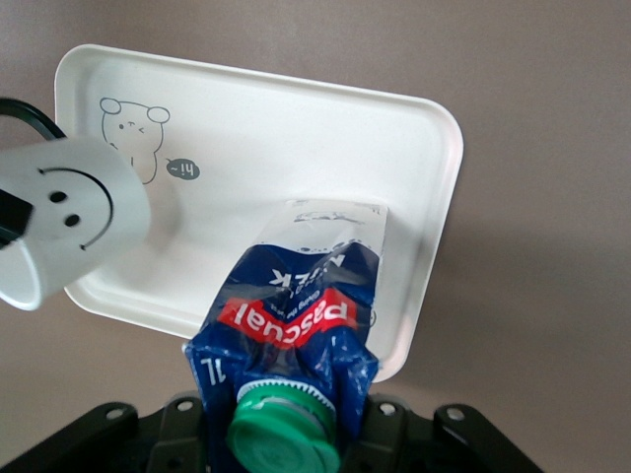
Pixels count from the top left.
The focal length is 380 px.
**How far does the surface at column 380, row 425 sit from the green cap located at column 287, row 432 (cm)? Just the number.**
2.6

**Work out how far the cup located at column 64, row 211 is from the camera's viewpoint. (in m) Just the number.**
0.220

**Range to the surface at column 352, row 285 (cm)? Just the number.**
13.9

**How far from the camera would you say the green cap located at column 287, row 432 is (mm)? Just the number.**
104

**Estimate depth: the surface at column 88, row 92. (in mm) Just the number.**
295

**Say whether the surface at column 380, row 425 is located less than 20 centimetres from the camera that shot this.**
yes

